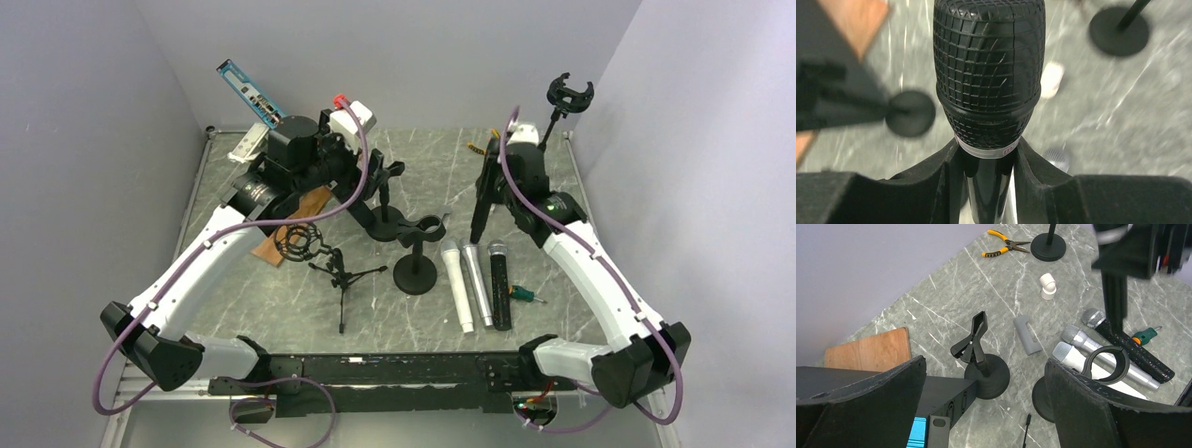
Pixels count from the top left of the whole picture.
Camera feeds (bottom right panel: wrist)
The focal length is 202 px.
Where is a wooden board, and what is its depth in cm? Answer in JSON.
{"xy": [868, 350], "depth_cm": 52.8}
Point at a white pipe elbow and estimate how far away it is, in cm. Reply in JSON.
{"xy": [1048, 285], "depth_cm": 52.9}
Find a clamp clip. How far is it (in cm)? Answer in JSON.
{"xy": [972, 341], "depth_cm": 28.6}
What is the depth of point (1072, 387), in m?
0.098
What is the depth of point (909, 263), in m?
0.557
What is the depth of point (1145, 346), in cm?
49.7
